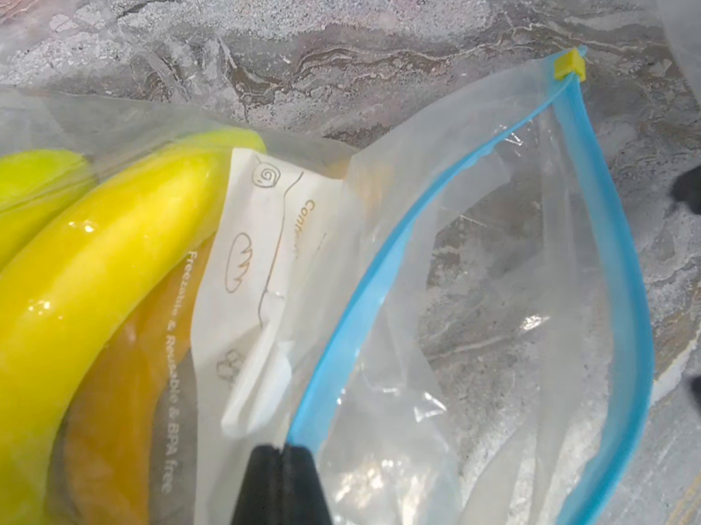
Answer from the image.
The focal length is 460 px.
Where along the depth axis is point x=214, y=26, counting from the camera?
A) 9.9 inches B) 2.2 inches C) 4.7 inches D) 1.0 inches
A
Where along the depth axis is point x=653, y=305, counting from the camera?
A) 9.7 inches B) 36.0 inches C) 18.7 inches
A
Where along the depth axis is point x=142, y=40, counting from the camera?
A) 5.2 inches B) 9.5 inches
B
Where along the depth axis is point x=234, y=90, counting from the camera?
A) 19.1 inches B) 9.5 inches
B
